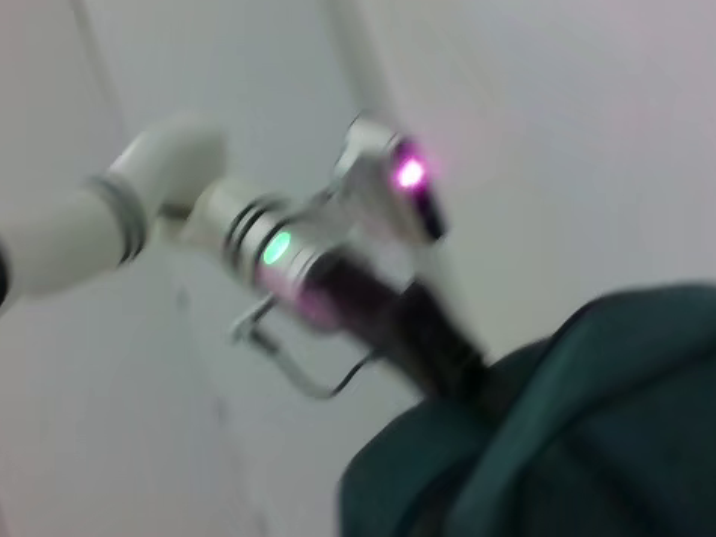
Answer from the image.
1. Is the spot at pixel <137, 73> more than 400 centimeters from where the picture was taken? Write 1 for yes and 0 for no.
0
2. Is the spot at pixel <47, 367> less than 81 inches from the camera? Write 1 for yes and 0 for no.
1
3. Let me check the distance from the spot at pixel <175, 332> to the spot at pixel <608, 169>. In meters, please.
0.813 meters
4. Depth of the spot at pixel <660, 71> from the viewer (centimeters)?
79.0 centimeters
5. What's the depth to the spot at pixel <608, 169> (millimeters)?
905 millimeters
